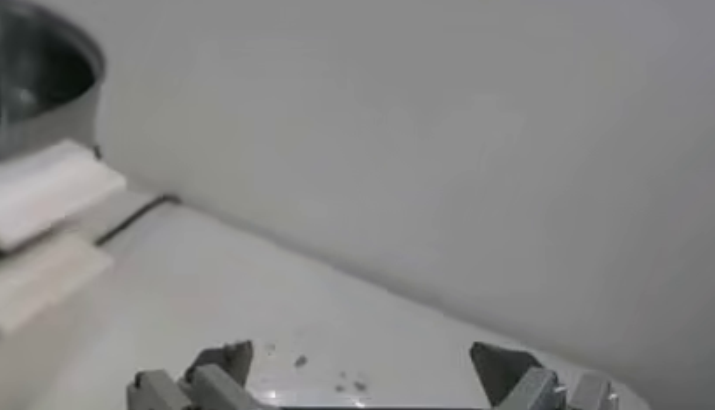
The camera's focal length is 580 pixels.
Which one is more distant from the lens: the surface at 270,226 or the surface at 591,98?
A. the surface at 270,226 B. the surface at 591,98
A

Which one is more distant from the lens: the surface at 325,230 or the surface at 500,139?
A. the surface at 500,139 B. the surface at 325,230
B

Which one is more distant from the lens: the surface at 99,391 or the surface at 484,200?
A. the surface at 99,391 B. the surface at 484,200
B

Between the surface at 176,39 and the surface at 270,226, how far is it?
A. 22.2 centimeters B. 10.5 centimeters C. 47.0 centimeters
A

